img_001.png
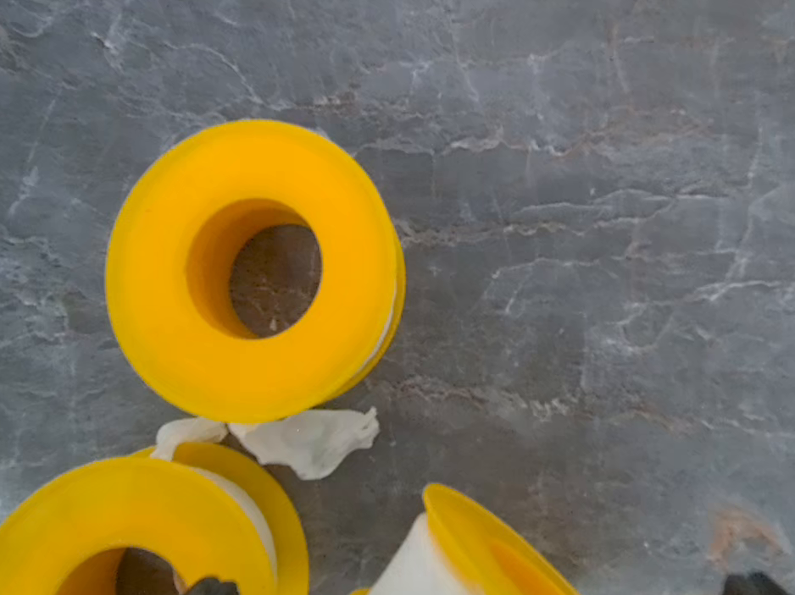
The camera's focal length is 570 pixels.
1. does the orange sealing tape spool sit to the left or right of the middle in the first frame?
Left
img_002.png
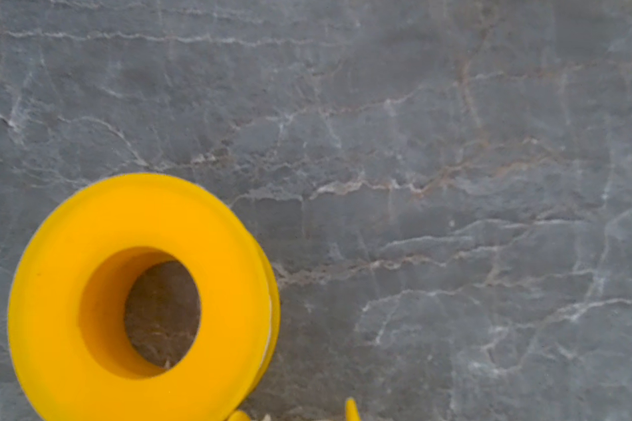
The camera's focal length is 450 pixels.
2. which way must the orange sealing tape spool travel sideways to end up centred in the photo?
Right
